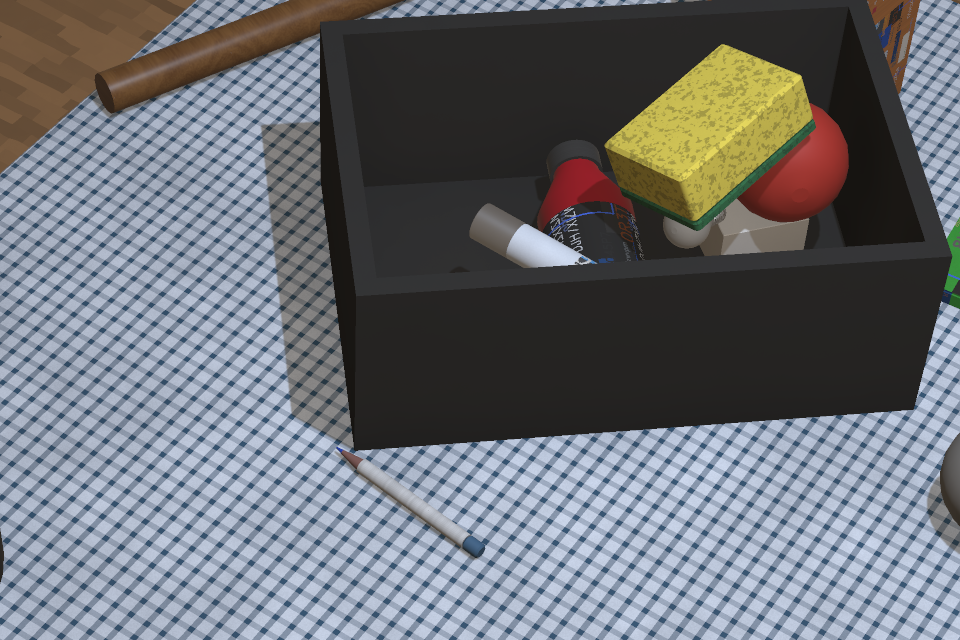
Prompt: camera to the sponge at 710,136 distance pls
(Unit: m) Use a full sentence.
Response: Relative to the camera, the sponge at 710,136 sits at a depth of 1.37 metres.

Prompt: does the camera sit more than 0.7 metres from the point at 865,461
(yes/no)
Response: yes

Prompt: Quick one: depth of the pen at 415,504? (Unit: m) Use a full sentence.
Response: Seen from the camera, the pen at 415,504 lies at a depth of 1.37 metres.

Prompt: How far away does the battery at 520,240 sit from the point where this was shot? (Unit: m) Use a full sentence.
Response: From where the picture was taken, the battery at 520,240 is about 1.40 metres away.

